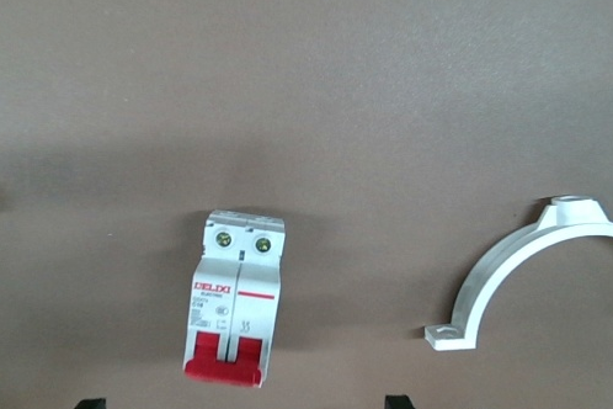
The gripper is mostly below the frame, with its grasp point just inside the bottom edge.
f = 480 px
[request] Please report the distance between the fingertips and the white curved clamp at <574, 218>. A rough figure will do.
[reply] approx 19 cm
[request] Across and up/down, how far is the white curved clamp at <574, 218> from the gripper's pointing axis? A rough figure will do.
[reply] To line the gripper up with the white curved clamp at <574, 218> in its own frame, it should move 16 cm to the right and 6 cm up.
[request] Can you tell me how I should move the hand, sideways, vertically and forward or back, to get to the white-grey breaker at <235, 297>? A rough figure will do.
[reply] I'd say 1 cm to the left, 3 cm up and 4 cm forward.
